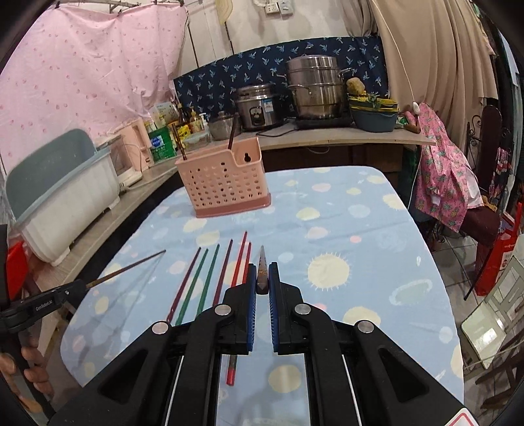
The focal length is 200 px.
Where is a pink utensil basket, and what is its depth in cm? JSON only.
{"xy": [223, 183], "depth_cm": 42.3}
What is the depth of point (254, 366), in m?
0.186
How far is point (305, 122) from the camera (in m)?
0.872
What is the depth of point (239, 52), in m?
1.042
